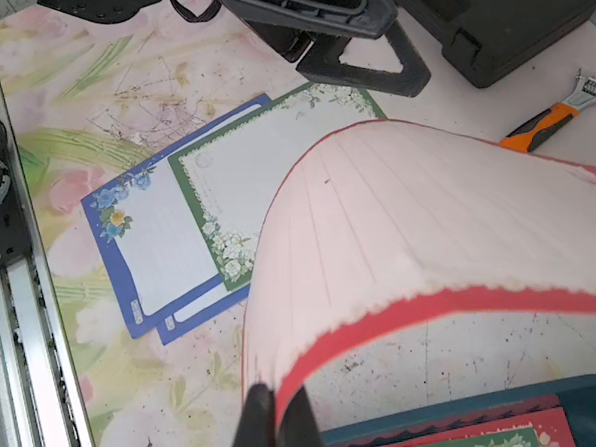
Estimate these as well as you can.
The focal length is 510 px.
[request] Give the depth of the orange-handled wrench seen at x=559, y=115 relative to the camera. (in centimetres)
[reply] 56.4cm.
[request] Who's closer to the camera, pixel x=575, y=61 or pixel x=31, y=402?
[reply] Pixel x=31, y=402.
[request] Judge whether pixel x=389, y=405 lies more than 100cm away from the camera.
[reply] No.
[request] Say which is nearer to the lens: pixel x=16, y=109 or pixel x=498, y=40.
[reply] Pixel x=498, y=40.
[request] How far is it from pixel x=575, y=61 over to the orange-handled wrench seen at x=559, y=115 in centimetres?
[reply] 9.2cm.
